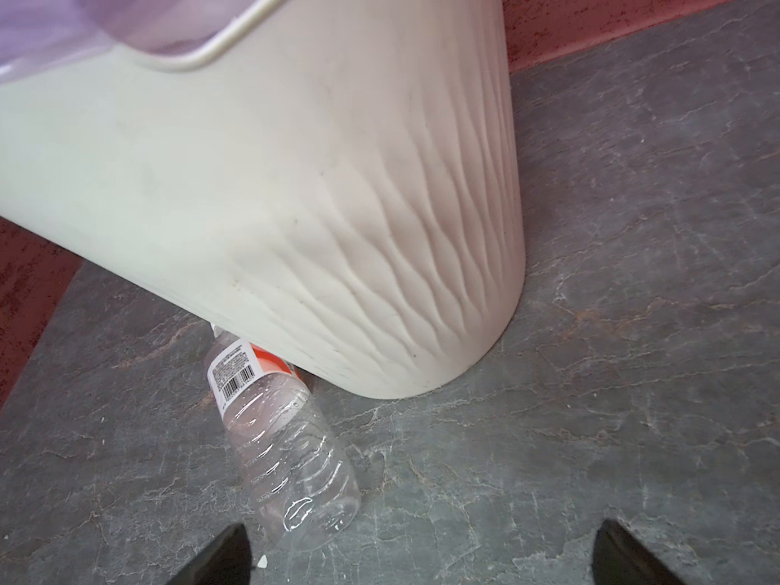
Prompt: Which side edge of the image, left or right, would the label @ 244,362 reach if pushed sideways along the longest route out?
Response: right

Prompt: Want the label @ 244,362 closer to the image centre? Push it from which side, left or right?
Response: left

